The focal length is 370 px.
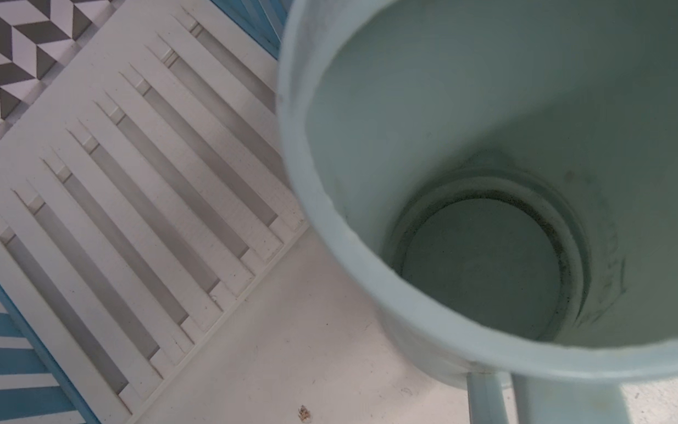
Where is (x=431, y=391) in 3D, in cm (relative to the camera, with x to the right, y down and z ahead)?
(6.5, 11.7, 23.7)

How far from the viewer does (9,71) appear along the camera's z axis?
38.5cm

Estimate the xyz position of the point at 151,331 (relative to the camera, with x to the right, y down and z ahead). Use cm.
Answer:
(-14.6, 9.0, 29.2)

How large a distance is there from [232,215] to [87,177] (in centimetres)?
14.6

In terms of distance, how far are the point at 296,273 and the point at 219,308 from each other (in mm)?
65

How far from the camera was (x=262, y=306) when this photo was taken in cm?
28.2

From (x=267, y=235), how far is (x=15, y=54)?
28.7 cm

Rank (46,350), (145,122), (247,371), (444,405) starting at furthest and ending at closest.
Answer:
(145,122), (46,350), (247,371), (444,405)

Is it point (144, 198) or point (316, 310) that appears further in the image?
point (144, 198)

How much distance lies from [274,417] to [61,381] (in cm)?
16.5

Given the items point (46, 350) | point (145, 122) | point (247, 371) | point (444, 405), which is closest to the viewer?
point (444, 405)

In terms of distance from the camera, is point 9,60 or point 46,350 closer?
point 46,350

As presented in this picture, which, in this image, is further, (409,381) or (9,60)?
(9,60)

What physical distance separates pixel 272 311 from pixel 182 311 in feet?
0.240

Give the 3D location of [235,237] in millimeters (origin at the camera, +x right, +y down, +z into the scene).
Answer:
(-81, 22, 303)

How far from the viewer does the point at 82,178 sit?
14.02 inches

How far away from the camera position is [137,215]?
1.075 ft

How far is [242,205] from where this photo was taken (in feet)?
1.016

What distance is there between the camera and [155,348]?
0.288 m

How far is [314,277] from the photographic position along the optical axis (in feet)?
0.916

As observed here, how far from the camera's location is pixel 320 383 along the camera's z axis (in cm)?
25.7

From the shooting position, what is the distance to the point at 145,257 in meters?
0.313

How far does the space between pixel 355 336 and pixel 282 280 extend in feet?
0.229
